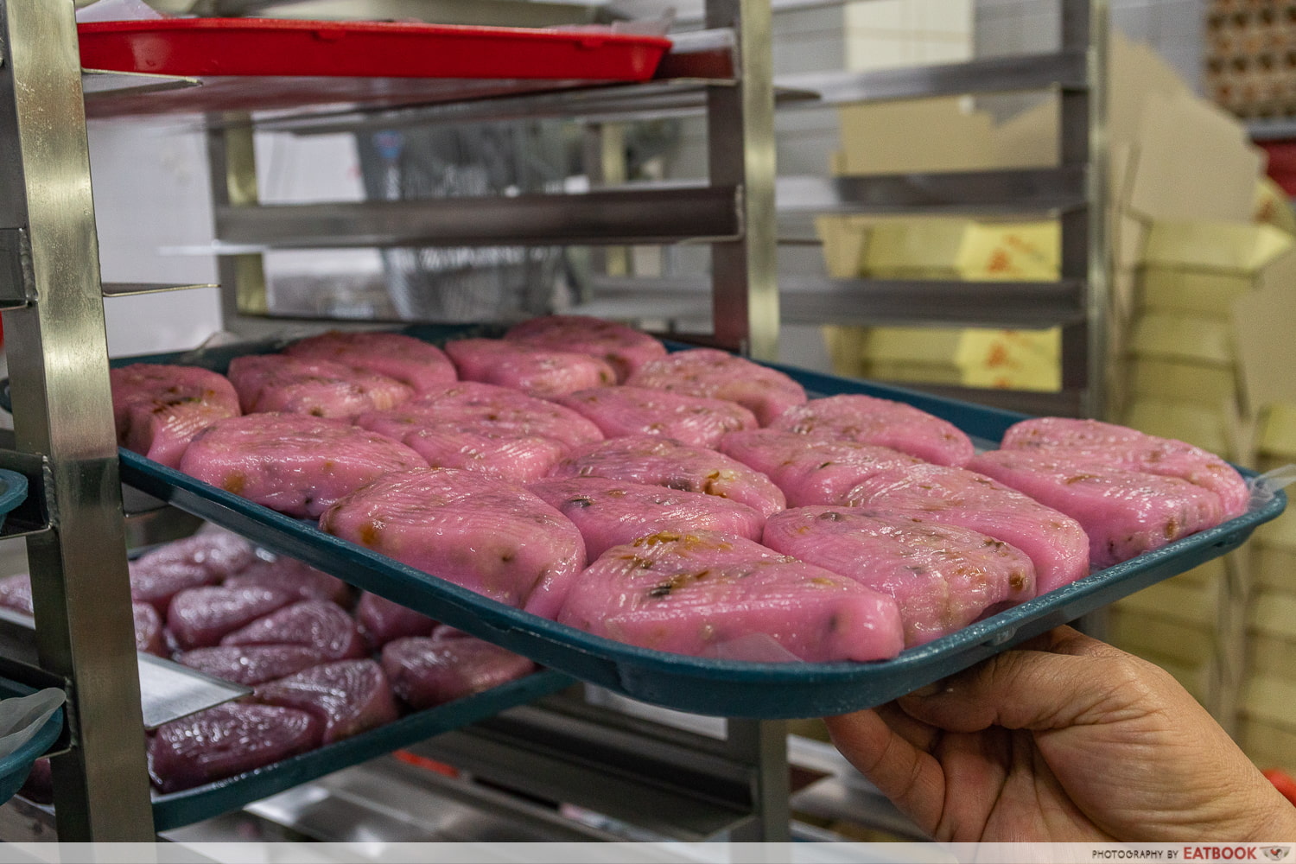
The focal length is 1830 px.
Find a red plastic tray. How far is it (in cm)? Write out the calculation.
Pixel: (358, 49)
Endpoints: (83, 44), (658, 54)
Apparent span = sqrt((658 - 83)**2 + (54 - 44)**2) = 575 px
Actual span ~ 30.4 cm
Depth = focal length * actual span / apparent span = 1830 * 30.4 / 575 = 96.8 cm
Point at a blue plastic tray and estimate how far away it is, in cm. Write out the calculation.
Pixel: (699, 671)
Endpoints: (127, 480), (1270, 517)
Apparent span = sqrt((1270 - 127)**2 + (517 - 480)**2) = 1144 px
Actual span ~ 49.5 cm
Depth = focal length * actual span / apparent span = 1830 * 49.5 / 1144 = 79.2 cm
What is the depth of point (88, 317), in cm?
88.8
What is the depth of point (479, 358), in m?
1.15
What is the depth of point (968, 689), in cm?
96.0
